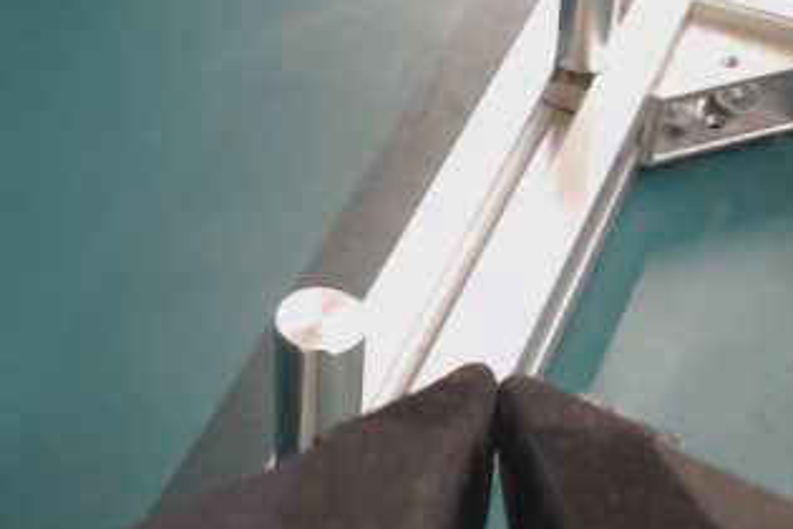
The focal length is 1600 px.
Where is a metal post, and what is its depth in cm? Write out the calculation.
Position in the image: (318, 333)
Opposite edges: (275, 374), (363, 374)
Apparent size = 363 - 275 = 88 px
True size: about 1.1 cm
Depth = focal length * true size / apparent size = 1600 * 1.1 / 88 = 20.0 cm
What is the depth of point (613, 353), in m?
0.320
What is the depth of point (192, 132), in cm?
36.0
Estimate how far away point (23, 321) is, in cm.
31.8
